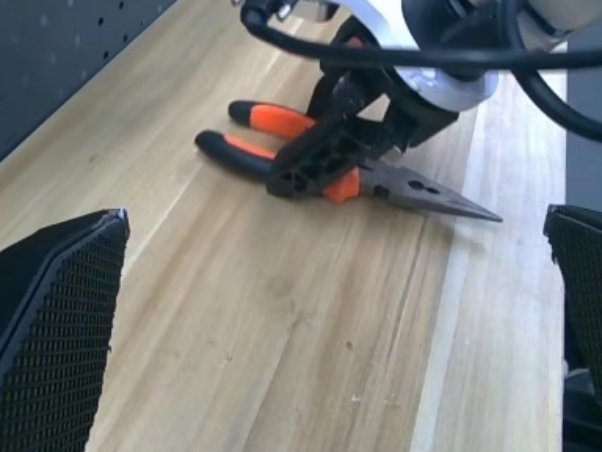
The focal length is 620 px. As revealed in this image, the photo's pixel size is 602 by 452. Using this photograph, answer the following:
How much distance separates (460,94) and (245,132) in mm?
150

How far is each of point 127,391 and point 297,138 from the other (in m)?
0.136

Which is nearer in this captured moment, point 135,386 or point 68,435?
point 68,435

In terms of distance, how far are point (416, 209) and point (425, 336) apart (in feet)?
0.242

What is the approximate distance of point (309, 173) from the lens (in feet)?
0.992

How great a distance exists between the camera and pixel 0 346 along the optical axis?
0.064 meters

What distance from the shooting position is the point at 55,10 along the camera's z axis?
13.02 inches

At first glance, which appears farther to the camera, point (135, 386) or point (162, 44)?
point (162, 44)

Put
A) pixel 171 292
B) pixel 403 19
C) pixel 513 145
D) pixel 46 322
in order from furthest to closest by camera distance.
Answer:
pixel 513 145, pixel 171 292, pixel 403 19, pixel 46 322

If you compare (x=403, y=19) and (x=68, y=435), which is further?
(x=403, y=19)

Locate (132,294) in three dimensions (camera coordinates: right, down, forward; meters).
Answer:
(-0.077, 0.031, 0.281)

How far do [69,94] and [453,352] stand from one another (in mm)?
268

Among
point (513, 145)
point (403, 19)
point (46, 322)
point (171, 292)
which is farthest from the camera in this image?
point (513, 145)

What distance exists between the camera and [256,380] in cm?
26.0

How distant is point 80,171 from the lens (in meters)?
0.330

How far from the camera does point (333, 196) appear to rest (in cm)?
31.9

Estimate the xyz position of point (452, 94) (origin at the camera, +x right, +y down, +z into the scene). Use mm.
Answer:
(60, -53, 243)

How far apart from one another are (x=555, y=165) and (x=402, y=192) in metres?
0.109

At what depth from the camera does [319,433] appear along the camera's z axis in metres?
0.246

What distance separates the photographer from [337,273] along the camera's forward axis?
297mm

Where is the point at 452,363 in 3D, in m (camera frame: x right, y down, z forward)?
(0.064, 0.058, 0.267)

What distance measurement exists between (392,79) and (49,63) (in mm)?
209

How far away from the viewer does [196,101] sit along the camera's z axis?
380 mm
